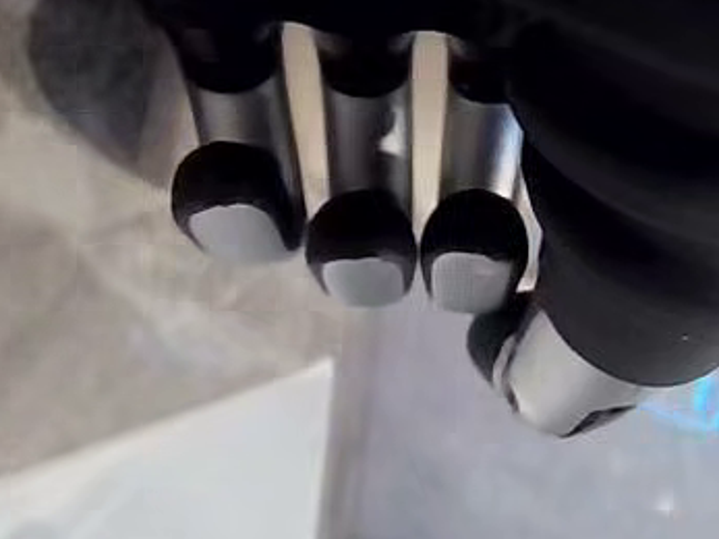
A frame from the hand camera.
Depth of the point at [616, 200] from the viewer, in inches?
2.4 in
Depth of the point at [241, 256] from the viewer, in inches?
4.8 in
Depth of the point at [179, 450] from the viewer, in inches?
8.1 in
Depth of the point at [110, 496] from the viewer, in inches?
7.9 in
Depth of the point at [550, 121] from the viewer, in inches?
2.5 in
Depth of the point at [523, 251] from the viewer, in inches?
4.0 in
